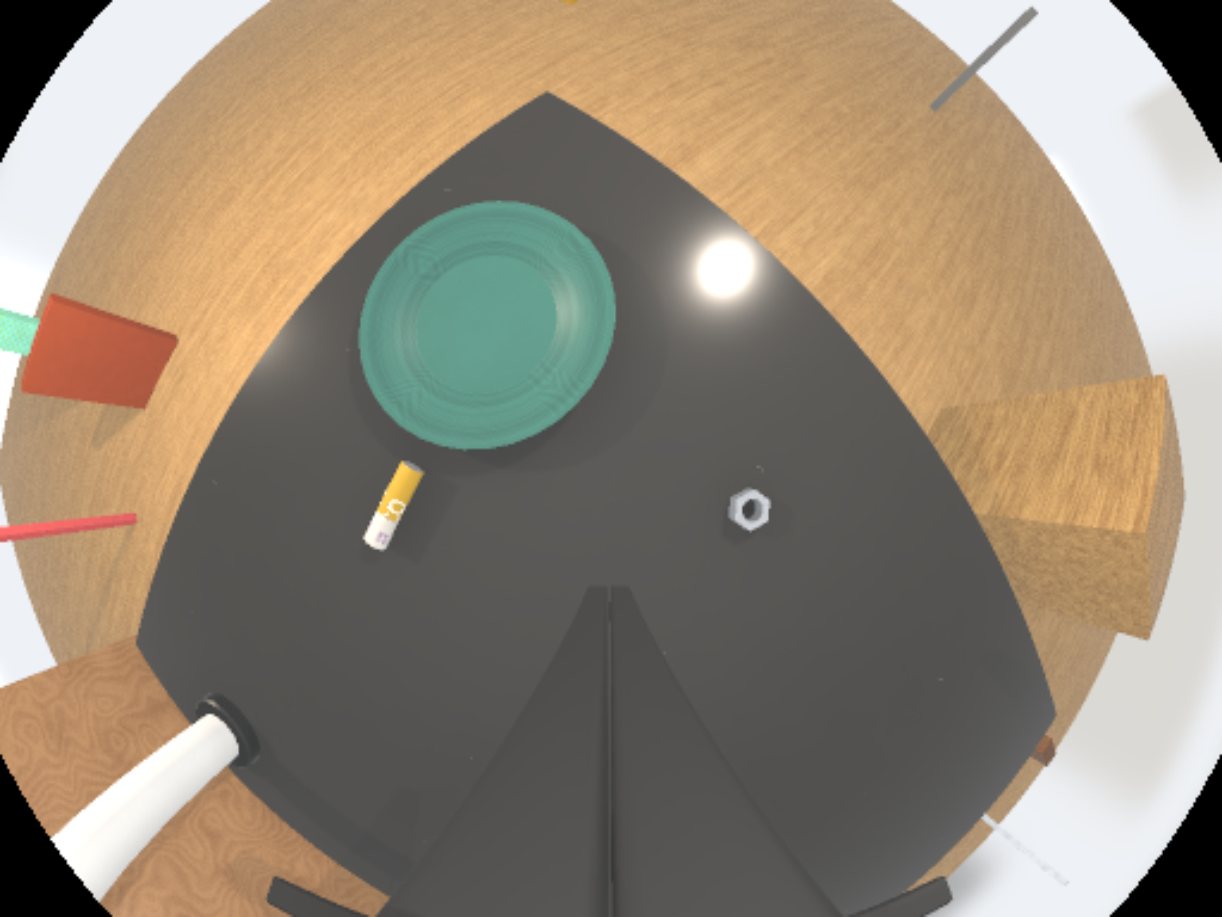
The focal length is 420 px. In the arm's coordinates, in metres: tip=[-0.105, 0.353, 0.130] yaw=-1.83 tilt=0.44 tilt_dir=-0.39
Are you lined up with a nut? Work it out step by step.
Nut: pixel (757, 514)
Going straight down, the gripper lands at: (592, 515)
Offset right in the picture ≈ 0.119 m
Offset up in the picture ≈ 0.000 m
Picture right, in the arm's axes = (cos(yaw), sin(yaw)) = (cos(-1.83), sin(-1.83)) = (-0.256, -0.967)
Picture up, in the arm's axes = (-sin(yaw), cos(yaw)) = (0.967, -0.256)
Move = offset right × picture right + offset up × picture up = 0.119 × (-0.256, -0.967) + 0.000 × (0.967, -0.256) = (-0.030, -0.115) m
Target = tip + move = (-0.105, 0.353) + (-0.030, -0.115) = (-0.135, 0.238) m
Distance to move = √((-0.030)² + (-0.115)²) = 0.119 m
Lined up (within 0.02 m)? 0.119 ≥ 0.02, so no
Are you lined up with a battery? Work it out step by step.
Battery: pixel (392, 505)
Going straight down, the gripper lands at: (592, 515)
Offset right in the picture ≈ -0.139 m
Offset up in the picture ≈ 0.007 m
Picture right, in the arm's axes = (cos(yaw), sin(yaw)) = (cos(-1.83), sin(-1.83)) = (-0.256, -0.967)
Picture up, in the arm's axes = (-sin(yaw), cos(yaw)) = (0.967, -0.256)
Move = offset right × picture right + offset up × picture up = -0.139 × (-0.256, -0.967) + 0.007 × (0.967, -0.256) = (0.042, 0.133) m
Target = tip + move = (-0.105, 0.353) + (0.042, 0.133) = (-0.063, 0.486) m
Distance to move = √(0.042² + 0.133²) = 0.139 m
Lined up (within 0.02 m)? 0.139 ≥ 0.02, so no
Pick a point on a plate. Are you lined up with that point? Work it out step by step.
Plate: pixel (488, 325)
Going straight down, the gripper lands at: (592, 515)
Offset right in the picture ≈ -0.076 m
Offset up in the picture ≈ 0.134 m
Picture right, in the arm's axes = (cos(yaw), sin(yaw)) = (cos(-1.83), sin(-1.83)) = (-0.256, -0.967)
Picture up, in the arm's axes = (-sin(yaw), cos(yaw)) = (0.967, -0.256)
Move = offset right × picture right + offset up × picture up = -0.076 × (-0.256, -0.967) + 0.134 × (0.967, -0.256) = (0.149, 0.039) m
Target = tip + move = (-0.105, 0.353) + (0.149, 0.039) = (0.044, 0.392) m
Distance to move = √(0.149² + 0.039²) = 0.154 m
Lined up (within 0.02 m)? 0.154 ≥ 0.02, so no
